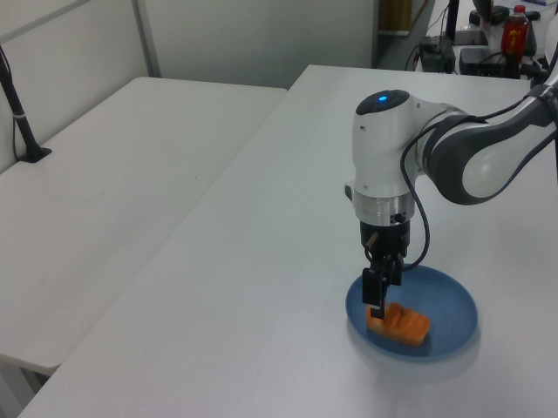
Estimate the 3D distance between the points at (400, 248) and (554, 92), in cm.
29.2
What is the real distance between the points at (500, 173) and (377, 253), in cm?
22.1
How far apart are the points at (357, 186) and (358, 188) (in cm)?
0.5
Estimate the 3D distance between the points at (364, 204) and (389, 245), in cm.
7.6
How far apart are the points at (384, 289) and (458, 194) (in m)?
0.22
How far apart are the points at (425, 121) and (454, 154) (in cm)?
9.2
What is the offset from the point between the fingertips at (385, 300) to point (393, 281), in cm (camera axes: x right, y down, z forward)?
1.9, -2.6, 2.9
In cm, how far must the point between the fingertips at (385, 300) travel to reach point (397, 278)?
4.6
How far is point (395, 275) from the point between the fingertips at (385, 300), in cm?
4.8
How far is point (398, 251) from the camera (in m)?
0.79
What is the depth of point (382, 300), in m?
0.81
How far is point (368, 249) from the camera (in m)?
0.80
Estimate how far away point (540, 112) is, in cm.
63.8
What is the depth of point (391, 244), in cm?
78.1
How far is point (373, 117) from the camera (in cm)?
69.1
